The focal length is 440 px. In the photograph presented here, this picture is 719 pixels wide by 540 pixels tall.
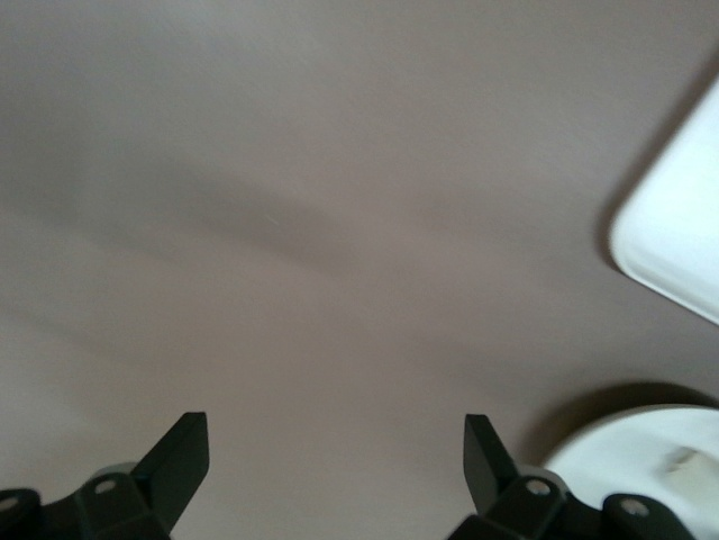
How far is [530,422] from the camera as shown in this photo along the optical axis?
342mm

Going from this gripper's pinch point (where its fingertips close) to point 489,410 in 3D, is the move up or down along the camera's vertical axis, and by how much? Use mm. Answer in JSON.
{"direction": "down", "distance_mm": 44}

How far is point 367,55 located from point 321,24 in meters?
0.033

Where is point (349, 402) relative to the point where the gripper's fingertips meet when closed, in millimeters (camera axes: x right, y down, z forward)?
(0, 40, 185)

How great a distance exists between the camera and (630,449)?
34.0 centimetres

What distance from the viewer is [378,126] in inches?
10.96

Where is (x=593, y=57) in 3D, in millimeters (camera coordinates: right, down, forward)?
(137, -128, 255)

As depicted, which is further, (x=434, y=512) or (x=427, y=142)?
(x=434, y=512)

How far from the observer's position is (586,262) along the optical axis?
0.296 meters

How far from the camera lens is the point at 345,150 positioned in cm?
28.5

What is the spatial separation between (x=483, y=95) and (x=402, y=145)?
0.189 feet

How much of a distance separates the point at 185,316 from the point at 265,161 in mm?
138

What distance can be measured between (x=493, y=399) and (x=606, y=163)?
187mm

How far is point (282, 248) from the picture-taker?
0.311 metres

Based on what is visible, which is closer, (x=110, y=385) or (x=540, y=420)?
(x=540, y=420)

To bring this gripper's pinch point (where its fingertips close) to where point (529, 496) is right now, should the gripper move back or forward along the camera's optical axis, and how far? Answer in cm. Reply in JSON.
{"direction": "back", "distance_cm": 6.3}

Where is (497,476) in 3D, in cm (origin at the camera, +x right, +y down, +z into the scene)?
(3.5, 5.3, 11.4)

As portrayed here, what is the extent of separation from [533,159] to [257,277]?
20.5cm

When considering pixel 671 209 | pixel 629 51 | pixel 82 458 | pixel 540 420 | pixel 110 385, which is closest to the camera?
pixel 629 51

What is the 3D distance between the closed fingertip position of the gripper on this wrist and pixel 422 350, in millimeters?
174

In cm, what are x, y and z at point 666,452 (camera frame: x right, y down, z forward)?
(23.8, 13.9, 33.8)

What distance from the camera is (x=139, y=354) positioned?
13.85 inches

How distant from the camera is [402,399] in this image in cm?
34.5

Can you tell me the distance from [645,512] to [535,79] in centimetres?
24.3

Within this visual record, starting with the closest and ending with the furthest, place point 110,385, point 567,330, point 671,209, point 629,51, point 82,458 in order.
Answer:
point 629,51 → point 671,209 → point 567,330 → point 110,385 → point 82,458

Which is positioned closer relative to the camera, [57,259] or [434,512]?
[57,259]

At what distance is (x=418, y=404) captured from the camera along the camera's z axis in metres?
0.345
